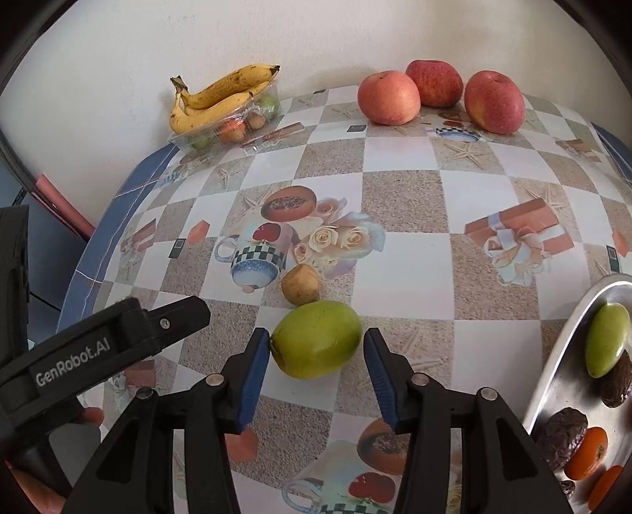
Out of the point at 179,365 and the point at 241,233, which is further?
the point at 241,233

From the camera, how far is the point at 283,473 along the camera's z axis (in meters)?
0.11

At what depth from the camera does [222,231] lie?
216 millimetres

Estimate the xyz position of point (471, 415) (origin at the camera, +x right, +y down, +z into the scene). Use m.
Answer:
(0.055, 0.050, 0.060)

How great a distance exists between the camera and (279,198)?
0.691ft

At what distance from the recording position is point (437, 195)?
16.1 centimetres

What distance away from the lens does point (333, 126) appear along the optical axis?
25.2 cm

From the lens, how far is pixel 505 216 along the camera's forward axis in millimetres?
134

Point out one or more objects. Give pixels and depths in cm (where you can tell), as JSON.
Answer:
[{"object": "small brown fruit", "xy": [300, 284], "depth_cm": 14.4}, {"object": "patterned tablecloth", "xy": [407, 273], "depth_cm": 14.6}, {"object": "green fruit", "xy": [316, 338], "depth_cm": 10.8}, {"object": "metal tray", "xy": [569, 336]}]

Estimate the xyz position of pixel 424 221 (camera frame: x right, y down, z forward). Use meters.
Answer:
(0.078, -0.036, 0.157)

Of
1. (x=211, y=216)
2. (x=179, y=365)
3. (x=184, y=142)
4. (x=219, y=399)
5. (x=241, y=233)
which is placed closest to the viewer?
(x=219, y=399)

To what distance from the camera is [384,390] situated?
0.08m

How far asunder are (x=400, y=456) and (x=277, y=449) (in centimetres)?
7.2

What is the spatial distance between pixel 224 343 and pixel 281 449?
3.32 inches

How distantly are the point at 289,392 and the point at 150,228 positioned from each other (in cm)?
28.4

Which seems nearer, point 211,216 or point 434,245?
point 434,245

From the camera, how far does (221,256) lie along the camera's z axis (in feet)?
0.66

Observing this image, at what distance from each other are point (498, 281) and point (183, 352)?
238 millimetres
